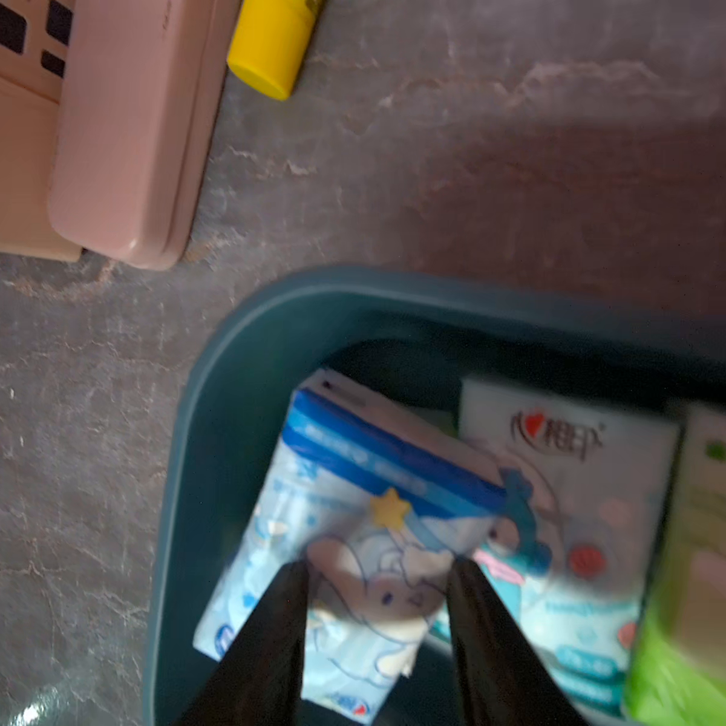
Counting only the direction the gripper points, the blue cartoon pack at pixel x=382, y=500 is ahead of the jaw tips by 6 millimeters.
